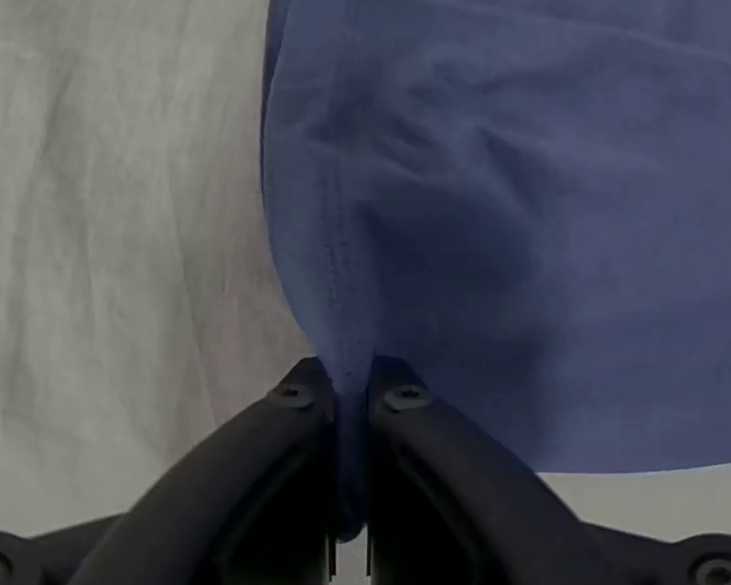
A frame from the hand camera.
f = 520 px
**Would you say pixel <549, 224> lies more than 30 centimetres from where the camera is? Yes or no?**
No

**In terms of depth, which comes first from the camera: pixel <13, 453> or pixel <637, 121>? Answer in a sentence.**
Between pixel <13, 453> and pixel <637, 121>, the one closer to the camera is pixel <13, 453>.

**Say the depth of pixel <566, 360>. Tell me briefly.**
The photo places pixel <566, 360> at a depth of 14 centimetres.

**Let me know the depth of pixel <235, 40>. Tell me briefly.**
The z-distance from the camera to pixel <235, 40> is 14 centimetres.

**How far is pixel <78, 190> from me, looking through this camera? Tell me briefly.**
Pixel <78, 190> appears at a camera distance of 13 centimetres.

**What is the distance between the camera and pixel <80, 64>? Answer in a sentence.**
The estimated depth of pixel <80, 64> from the camera is 14 centimetres.

